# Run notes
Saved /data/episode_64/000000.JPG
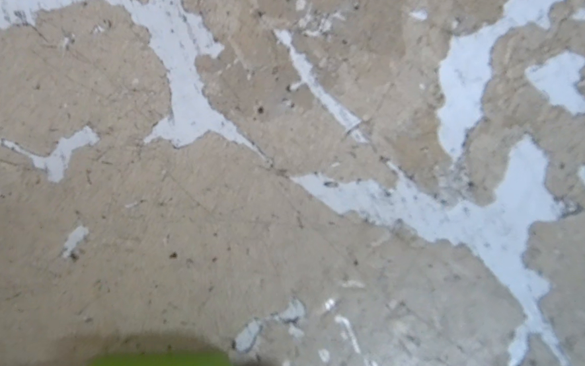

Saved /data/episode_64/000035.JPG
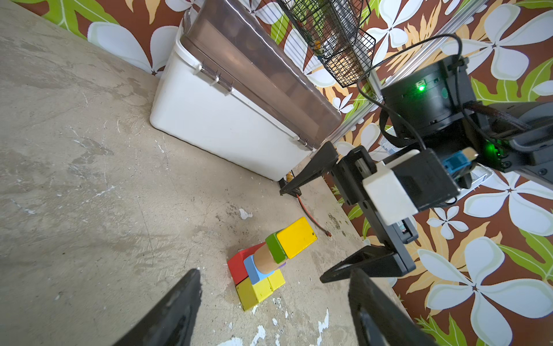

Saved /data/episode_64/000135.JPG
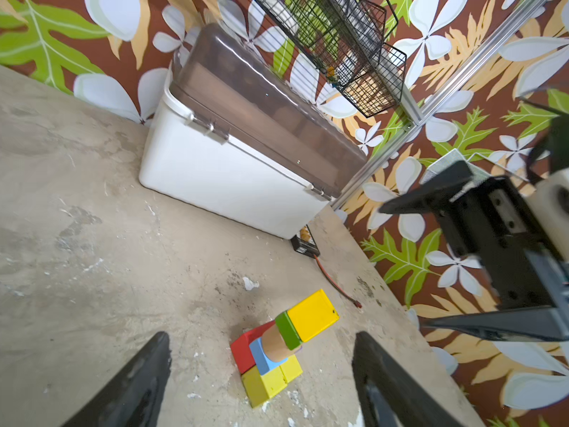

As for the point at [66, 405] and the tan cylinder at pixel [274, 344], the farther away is the tan cylinder at pixel [274, 344].
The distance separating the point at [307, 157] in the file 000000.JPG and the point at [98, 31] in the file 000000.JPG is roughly 6.1 cm.
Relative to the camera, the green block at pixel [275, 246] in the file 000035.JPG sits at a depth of 22.2 cm.
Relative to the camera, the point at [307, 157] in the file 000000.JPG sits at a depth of 11.4 cm.
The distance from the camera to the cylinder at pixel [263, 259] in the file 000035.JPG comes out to 23.0 cm.
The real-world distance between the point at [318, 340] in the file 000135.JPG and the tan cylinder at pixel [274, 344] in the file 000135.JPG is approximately 17.1 cm.
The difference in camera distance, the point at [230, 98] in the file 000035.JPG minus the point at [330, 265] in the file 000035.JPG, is -13.9 cm.
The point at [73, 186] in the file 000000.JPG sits 9.9 cm from the camera.
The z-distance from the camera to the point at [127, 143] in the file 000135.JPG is 37.2 cm.
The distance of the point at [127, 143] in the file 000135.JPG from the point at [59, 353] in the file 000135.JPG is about 30.7 cm.
